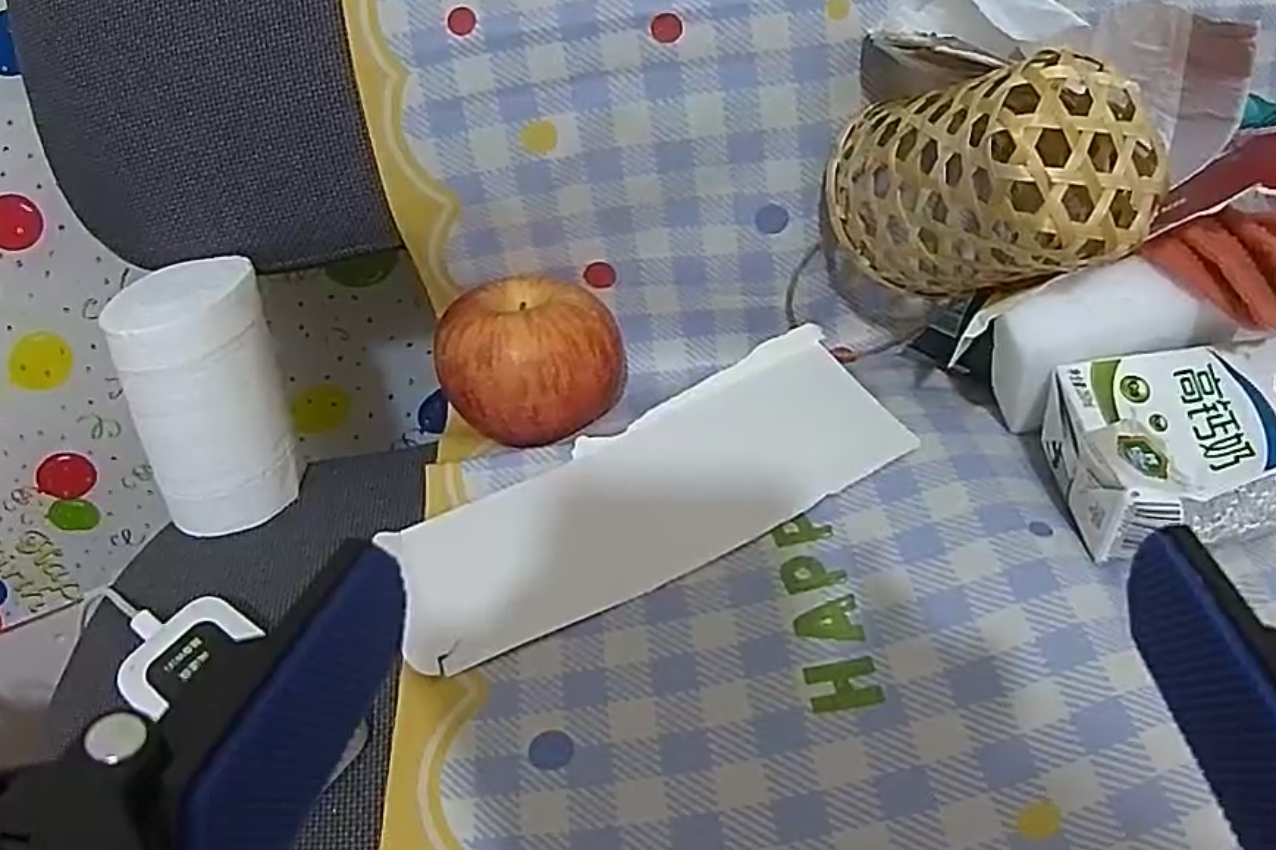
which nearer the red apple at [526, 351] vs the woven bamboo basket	the woven bamboo basket
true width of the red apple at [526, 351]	3.2 inches
